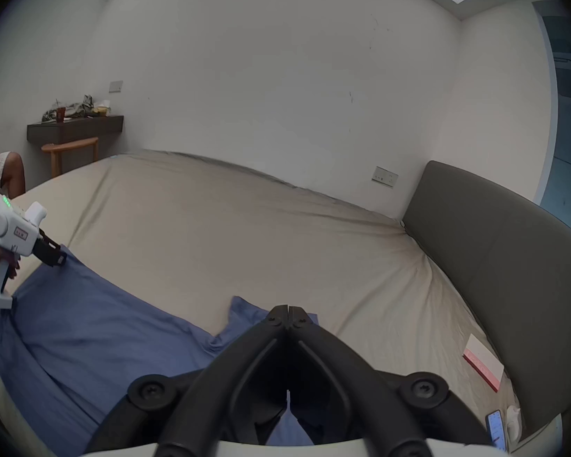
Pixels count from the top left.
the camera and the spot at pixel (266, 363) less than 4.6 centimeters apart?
no
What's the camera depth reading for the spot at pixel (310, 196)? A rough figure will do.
114 centimeters
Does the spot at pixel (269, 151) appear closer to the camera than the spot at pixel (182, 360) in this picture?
no
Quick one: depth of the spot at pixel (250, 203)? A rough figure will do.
81 centimeters
